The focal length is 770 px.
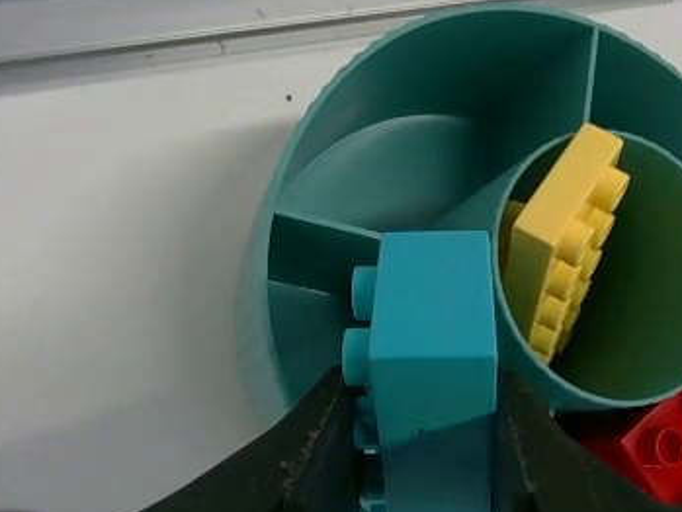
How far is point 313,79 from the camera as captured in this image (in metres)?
0.284

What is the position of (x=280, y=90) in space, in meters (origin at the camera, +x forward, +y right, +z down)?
(0.280, -0.020, -0.058)

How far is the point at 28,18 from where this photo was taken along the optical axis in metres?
0.284

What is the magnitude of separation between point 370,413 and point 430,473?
0.60 inches

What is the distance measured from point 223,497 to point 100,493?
16.8 cm

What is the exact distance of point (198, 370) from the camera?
250 mm

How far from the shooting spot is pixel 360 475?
132 millimetres

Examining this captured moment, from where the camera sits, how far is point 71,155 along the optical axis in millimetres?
258

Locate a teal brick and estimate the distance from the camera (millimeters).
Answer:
(430,333), 120 millimeters

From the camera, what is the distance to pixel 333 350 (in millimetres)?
234

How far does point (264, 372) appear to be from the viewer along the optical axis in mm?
174

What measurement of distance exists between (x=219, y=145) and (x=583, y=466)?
0.204m

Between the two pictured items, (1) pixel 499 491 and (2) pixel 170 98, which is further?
(2) pixel 170 98

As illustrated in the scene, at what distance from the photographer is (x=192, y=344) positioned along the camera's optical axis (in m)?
0.252

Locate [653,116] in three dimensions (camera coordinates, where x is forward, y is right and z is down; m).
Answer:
(0.220, 0.093, -0.042)

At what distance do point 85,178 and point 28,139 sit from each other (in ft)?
0.066

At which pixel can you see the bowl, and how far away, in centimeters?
(456, 65), 22.1 centimeters

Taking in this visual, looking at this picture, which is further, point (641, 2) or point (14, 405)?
point (641, 2)

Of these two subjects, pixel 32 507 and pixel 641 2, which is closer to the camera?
pixel 32 507
